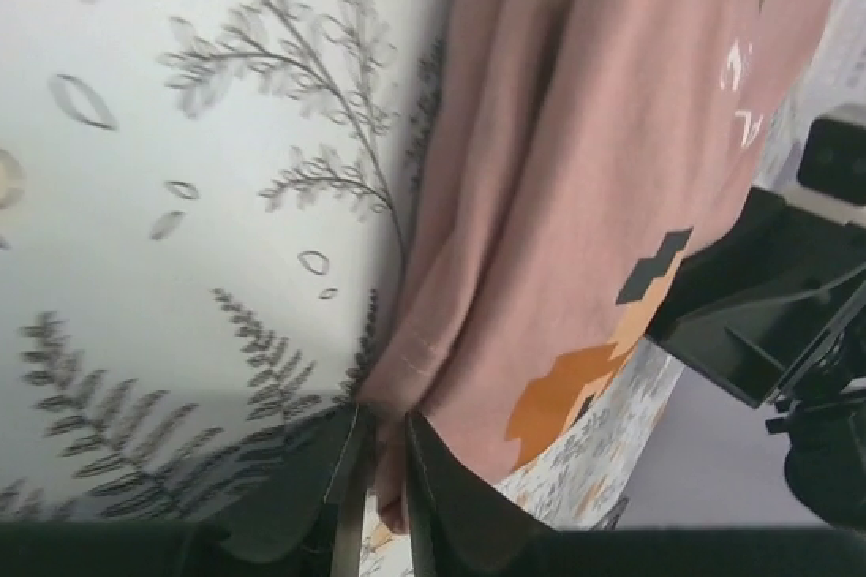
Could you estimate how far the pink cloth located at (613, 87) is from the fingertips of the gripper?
~3.4 in

